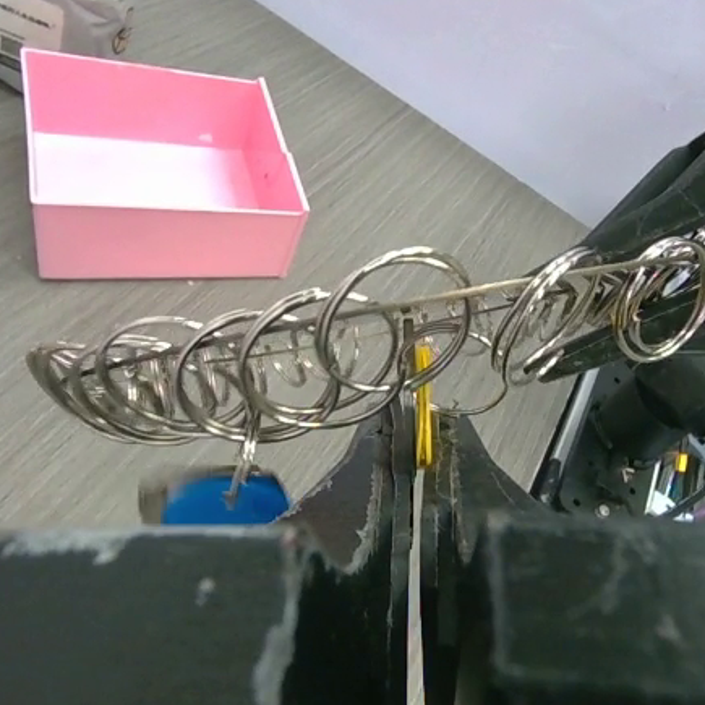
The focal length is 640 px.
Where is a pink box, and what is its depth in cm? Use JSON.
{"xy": [164, 175], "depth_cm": 50.1}
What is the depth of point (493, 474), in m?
0.101
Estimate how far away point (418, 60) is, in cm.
71.0
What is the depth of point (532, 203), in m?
0.700
